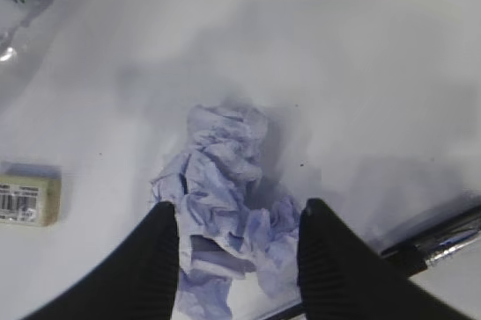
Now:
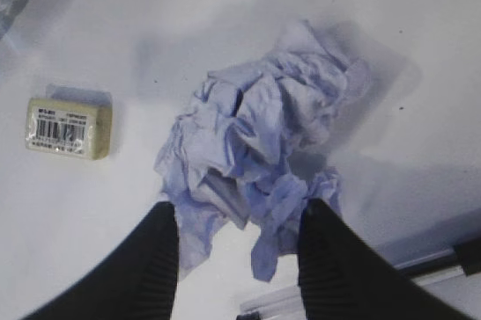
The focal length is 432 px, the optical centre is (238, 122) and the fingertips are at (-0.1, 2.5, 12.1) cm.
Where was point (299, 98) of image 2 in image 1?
[224, 154]
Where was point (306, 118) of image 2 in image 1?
[237, 165]
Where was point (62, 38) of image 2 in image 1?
[15, 120]
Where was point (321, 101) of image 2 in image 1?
[240, 147]
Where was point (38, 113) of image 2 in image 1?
out of view
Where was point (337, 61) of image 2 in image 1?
[235, 118]
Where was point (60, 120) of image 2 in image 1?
[13, 193]
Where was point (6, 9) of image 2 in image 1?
out of view
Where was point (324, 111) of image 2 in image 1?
[246, 153]
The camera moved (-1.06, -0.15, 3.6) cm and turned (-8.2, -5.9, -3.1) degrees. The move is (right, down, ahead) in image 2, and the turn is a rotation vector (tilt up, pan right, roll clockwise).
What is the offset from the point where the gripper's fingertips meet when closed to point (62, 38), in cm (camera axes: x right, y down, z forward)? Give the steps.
Match in image 1: (15, 120)
Lens distortion: small
Without the rotation = (15, 120) rotated by (8.2, 5.9, 3.1) degrees = (68, 49)
Parallax in y = 49 - 38 = 11 px
Pixels from centre = 49 - 122 = -73 px
Depth = (focal length × move down - pixels from centre × move ahead) / parallax = (432 × (-0.15) - (-73) × 3.6) / 11 = (-64.8 - (-262.8)) / 11 = 198 / 11 = 18.0 cm
Right of the camera = (x - centre x) × depth / focal length = (62 - 238) × 18.0 / 432 = -7.3 cm
Down from the camera = (y - centre y) × depth / focal length = (38 - 122) × 18.0 / 432 = -3.5 cm
From the fingertips = (right, down, depth) - fingertips = (-7.3, -3.5, 18.0) - (-0.1, 2.5, 12.1) = (-7.2, -6.0, 5.9) cm
Would closing now pinch that exact spot? no
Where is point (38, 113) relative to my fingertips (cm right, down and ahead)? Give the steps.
Match in image 1: out of view, so can't triangulate
Depth by eye ≈ 17.7 cm
Right of the camera = (x - centre x) × depth / focal length = (38 - 238) × 17.7 / 432 = -8.2 cm
Down from the camera = (y - centre y) × depth / focal length = (113 - 122) × 17.7 / 432 = -0.4 cm
From the fingertips = (right, down, depth) - fingertips = (-8.2, -0.4, 17.7) - (-0.1, 2.5, 12.1) = (-8.1, -2.9, 5.6) cm
Would closing now pinch that exact spot? no
